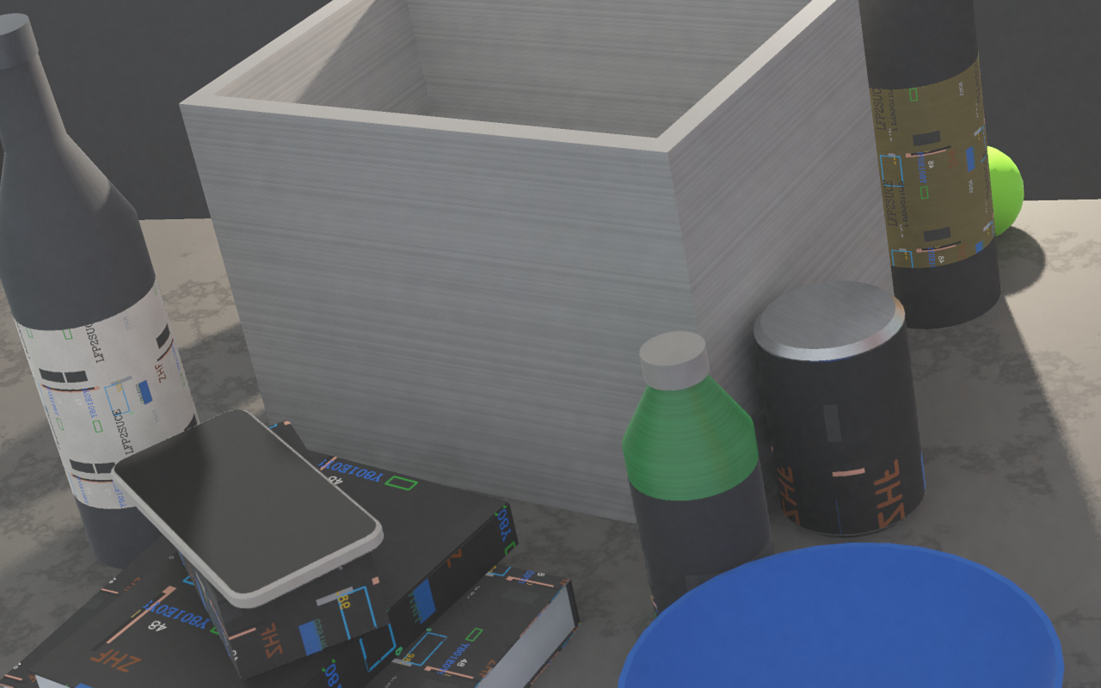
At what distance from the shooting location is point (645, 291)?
1.098m

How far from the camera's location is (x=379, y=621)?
1048 mm

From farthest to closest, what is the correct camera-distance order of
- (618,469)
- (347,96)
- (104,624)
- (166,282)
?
(166,282), (347,96), (618,469), (104,624)

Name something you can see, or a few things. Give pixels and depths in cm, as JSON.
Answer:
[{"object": "bottle", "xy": [691, 472], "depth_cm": 102.2}]

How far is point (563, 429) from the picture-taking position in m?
1.177

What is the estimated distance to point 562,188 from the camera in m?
1.093

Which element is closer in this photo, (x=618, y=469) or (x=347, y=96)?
(x=618, y=469)

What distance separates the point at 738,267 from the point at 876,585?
0.175 metres

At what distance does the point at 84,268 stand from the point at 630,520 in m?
0.306

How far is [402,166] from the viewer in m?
1.143

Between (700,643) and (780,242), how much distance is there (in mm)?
226

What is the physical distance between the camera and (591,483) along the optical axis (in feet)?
3.894

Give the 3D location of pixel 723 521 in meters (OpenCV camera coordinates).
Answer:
(0.079, 0.081, 1.037)

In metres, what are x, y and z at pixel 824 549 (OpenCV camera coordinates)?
(0.126, 0.094, 1.048)

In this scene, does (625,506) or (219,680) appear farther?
(625,506)

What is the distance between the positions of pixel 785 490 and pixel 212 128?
35.5cm

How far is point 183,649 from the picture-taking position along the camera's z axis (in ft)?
3.491

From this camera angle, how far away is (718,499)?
103.1 centimetres
